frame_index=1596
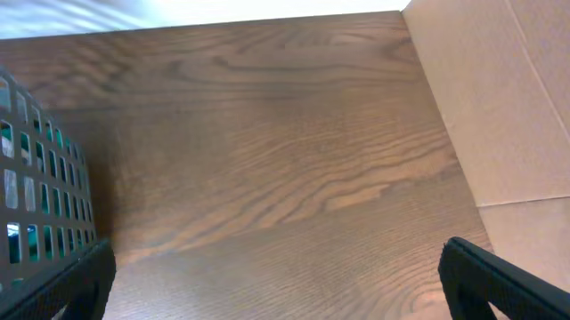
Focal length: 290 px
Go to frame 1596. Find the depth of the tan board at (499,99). 440 millimeters
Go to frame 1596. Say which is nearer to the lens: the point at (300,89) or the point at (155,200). the point at (155,200)
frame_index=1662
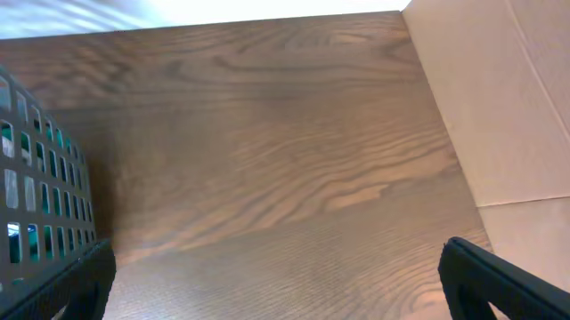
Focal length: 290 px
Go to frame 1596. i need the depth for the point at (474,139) 491 millimeters
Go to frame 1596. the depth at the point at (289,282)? 414 millimeters
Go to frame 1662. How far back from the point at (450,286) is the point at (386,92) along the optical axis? 440 millimeters
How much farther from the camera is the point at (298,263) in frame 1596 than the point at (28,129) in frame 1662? 170 millimeters
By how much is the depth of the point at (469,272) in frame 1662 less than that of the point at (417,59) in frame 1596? 486 millimeters
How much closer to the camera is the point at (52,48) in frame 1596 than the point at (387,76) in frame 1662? 111 millimeters
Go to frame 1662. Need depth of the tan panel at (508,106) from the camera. 430 millimeters
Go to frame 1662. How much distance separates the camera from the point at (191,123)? 444 millimeters
